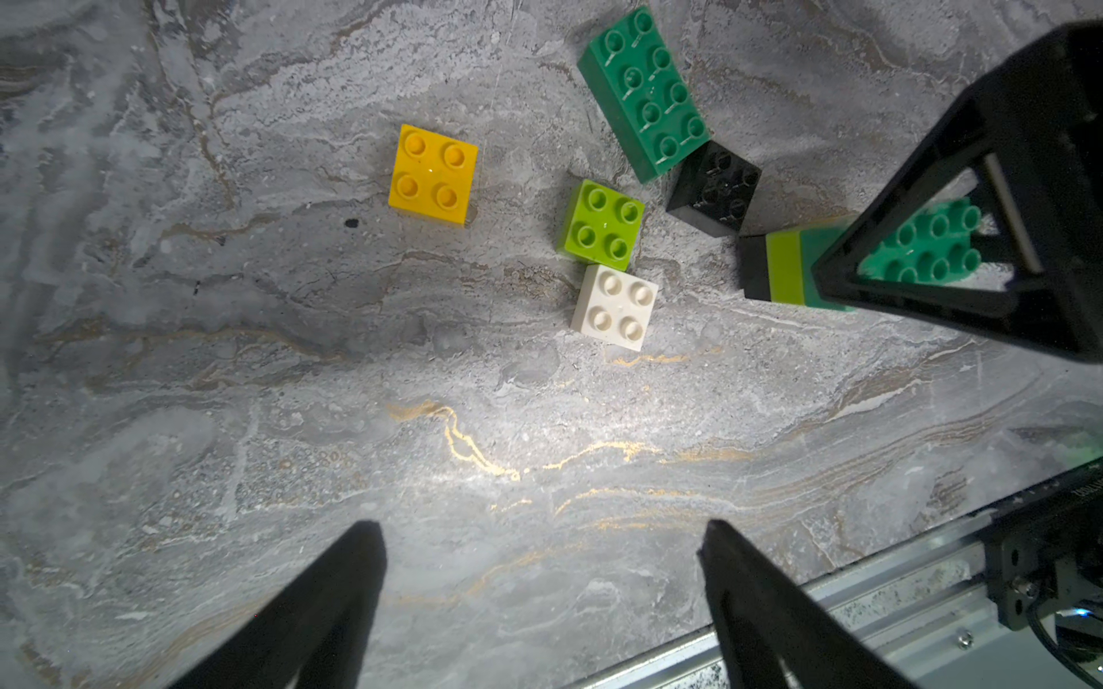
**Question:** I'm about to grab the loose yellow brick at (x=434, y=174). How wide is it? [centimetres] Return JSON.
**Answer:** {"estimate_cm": 3.2}

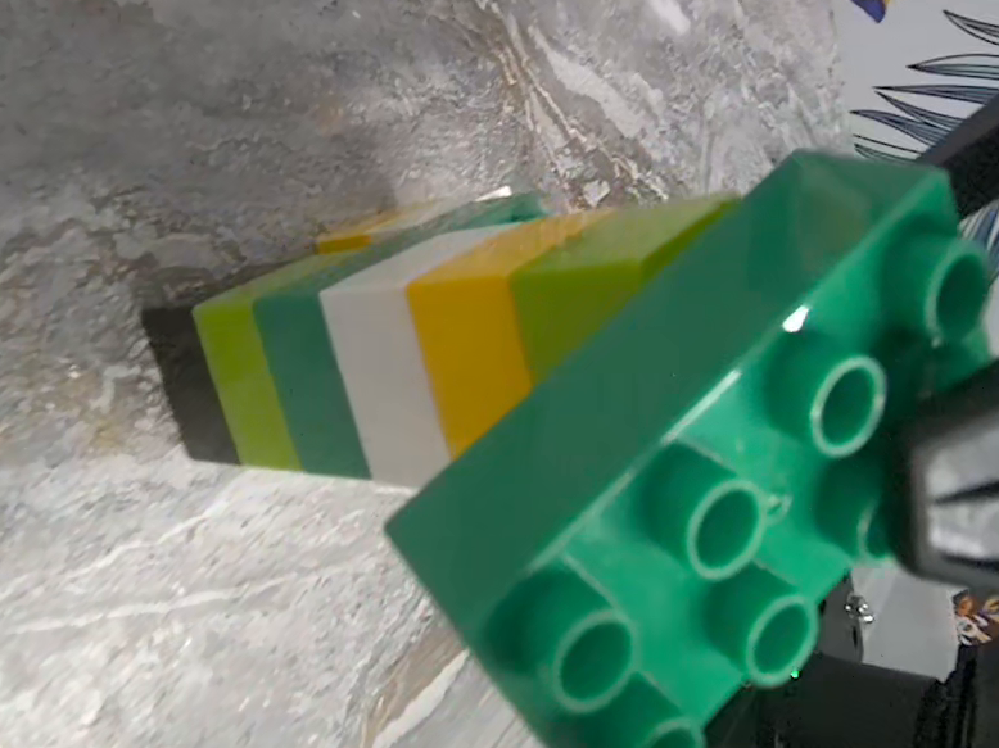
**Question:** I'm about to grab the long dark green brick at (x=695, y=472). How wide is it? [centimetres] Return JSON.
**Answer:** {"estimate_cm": 3.6}

